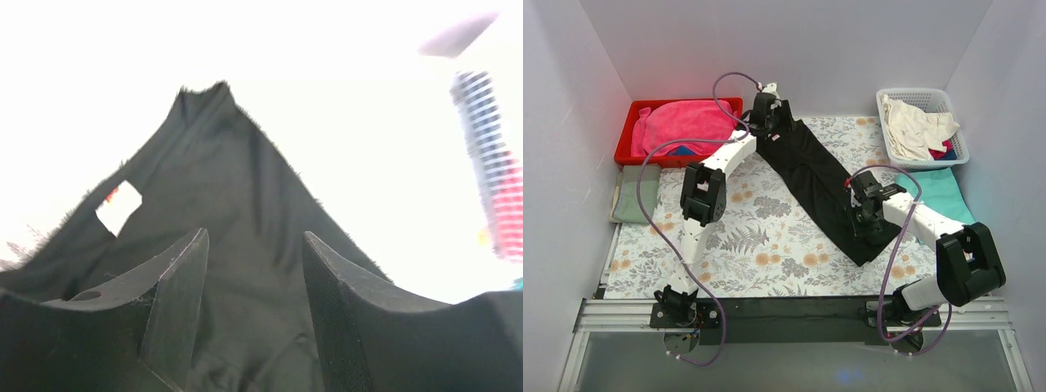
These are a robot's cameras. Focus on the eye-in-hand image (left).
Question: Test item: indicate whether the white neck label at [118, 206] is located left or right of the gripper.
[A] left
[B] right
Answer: A

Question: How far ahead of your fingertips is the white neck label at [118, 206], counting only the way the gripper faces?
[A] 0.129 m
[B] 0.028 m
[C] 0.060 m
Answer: C

